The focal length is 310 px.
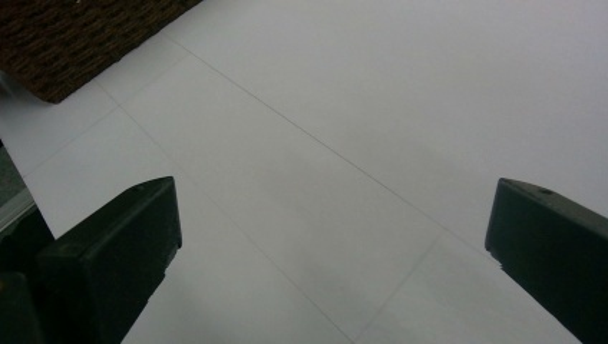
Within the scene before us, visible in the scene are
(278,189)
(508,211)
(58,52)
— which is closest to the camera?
(508,211)

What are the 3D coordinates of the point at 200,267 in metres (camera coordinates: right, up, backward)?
(-0.072, -0.066, -0.217)

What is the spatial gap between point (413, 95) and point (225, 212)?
18.0 centimetres

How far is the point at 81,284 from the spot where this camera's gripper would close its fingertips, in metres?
0.076

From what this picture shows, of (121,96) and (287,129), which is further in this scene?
(121,96)

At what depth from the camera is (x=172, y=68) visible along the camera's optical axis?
0.328 meters

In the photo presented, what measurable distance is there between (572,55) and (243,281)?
1.029ft

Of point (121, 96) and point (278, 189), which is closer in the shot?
point (278, 189)

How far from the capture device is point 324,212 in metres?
0.221

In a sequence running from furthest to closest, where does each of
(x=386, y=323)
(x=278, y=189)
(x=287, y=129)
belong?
(x=287, y=129) > (x=278, y=189) > (x=386, y=323)

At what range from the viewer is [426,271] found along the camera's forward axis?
0.191m

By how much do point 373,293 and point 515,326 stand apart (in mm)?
77

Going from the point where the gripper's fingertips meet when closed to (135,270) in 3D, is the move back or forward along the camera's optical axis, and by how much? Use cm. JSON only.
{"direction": "back", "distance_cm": 4.4}

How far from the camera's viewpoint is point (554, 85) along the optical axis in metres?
0.241

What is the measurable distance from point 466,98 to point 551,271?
0.211m

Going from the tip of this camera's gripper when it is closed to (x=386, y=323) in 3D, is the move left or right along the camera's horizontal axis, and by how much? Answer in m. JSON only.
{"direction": "right", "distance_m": 0.040}

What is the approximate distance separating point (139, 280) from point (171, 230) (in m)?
0.016

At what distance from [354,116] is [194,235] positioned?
0.516 feet

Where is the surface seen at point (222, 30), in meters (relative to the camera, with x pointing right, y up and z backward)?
(-0.089, 0.158, -0.346)

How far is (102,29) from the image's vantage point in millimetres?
320

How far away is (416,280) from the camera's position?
190 mm

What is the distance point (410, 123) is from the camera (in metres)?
0.246

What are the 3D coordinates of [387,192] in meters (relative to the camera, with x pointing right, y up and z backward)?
(0.060, -0.014, -0.221)

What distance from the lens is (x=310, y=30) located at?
32.3 cm

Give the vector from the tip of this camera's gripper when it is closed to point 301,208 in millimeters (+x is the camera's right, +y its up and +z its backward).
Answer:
(-10, -18, -114)

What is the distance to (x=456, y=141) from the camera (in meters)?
0.232

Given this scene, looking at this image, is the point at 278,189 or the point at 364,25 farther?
the point at 364,25
